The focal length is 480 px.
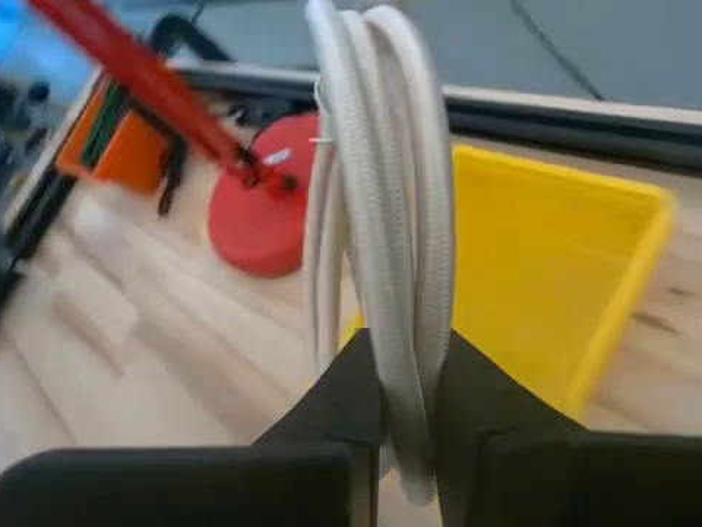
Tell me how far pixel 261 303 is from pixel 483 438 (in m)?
0.343

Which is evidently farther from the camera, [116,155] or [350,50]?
[116,155]

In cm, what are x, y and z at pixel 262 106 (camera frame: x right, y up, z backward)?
(-8.5, 15.1, -45.7)

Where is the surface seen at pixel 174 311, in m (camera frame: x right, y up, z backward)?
(-0.166, -0.045, -0.449)

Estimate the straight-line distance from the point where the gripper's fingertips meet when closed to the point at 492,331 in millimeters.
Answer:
169

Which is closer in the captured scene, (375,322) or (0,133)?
(375,322)

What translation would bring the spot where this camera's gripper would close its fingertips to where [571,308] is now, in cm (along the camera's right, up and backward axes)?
(10.3, -0.4, -13.4)

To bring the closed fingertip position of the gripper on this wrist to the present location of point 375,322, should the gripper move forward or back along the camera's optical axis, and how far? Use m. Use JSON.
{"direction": "back", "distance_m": 0.026}

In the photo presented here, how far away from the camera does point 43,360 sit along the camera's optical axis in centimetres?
54.3

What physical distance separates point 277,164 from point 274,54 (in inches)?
77.09

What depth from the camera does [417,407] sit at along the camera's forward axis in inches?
3.31

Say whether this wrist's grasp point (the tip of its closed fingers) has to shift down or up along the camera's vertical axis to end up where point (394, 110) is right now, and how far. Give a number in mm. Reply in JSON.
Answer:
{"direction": "up", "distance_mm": 48}

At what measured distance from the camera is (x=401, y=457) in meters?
0.084

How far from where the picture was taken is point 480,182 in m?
0.264

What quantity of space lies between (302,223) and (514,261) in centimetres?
16.4

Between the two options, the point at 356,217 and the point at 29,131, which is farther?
the point at 29,131

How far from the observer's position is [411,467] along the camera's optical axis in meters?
0.085

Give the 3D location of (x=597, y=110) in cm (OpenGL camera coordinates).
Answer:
(14.9, 9.2, -28.5)

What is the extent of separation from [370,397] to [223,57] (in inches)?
27.39

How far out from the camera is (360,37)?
0.295ft

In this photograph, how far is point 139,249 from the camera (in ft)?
1.712

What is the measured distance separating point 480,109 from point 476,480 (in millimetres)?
309

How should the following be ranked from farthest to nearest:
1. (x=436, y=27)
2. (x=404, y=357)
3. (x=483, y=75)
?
1. (x=436, y=27)
2. (x=483, y=75)
3. (x=404, y=357)

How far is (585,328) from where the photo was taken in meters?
0.235

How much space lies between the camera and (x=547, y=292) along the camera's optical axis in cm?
25.3

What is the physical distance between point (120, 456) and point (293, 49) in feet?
7.426

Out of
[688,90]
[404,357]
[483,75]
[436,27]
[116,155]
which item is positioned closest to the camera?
[404,357]
